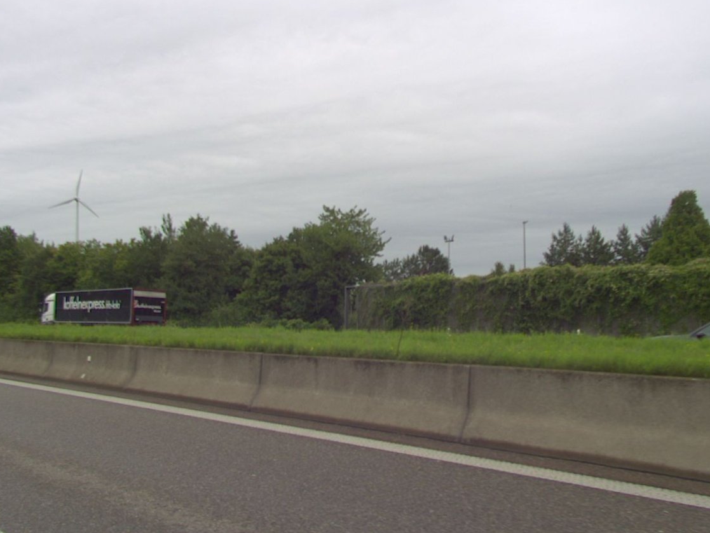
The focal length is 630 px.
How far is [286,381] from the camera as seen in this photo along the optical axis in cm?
875

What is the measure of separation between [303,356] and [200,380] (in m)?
2.34

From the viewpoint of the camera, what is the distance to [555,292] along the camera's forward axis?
117 ft

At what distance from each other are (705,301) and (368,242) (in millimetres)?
29031

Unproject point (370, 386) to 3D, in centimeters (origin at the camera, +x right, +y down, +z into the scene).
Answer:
(19, 144, 780)

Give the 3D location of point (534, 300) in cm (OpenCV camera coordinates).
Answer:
(1038, 192, 3663)

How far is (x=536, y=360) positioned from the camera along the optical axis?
6.64 m

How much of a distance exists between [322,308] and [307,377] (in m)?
44.8

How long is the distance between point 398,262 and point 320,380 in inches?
2420

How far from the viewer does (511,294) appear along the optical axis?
37865mm

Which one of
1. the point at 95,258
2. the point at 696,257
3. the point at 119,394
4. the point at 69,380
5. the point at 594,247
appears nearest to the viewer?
the point at 119,394

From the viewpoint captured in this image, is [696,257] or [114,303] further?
[114,303]

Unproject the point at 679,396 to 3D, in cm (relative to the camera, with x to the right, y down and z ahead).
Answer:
(284, 111, 553)

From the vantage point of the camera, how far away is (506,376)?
6606 mm

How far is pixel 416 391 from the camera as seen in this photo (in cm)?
731

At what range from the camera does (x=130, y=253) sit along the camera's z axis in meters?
75.3

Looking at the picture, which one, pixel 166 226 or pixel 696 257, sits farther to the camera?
pixel 166 226

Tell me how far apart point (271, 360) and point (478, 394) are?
3.37 meters

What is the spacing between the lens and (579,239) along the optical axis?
55953 mm

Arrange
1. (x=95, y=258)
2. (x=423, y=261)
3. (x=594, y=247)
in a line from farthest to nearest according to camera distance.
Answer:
1. (x=95, y=258)
2. (x=423, y=261)
3. (x=594, y=247)

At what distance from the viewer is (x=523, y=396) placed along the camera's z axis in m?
6.45

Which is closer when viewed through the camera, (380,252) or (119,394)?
(119,394)

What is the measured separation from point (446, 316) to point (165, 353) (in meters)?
31.6
